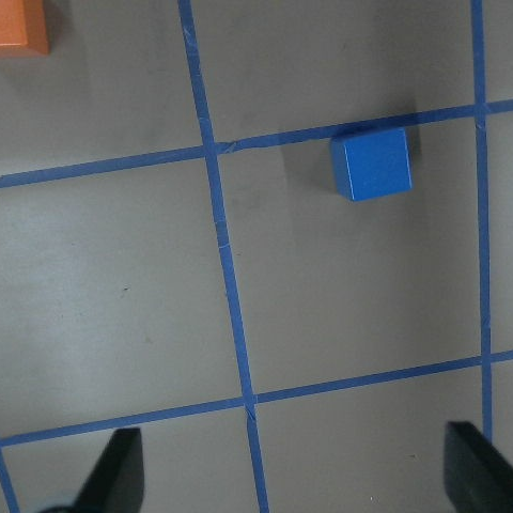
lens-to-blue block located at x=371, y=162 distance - 0.382m
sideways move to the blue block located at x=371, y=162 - 0.078m right
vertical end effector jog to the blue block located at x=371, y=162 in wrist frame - 0.110m up
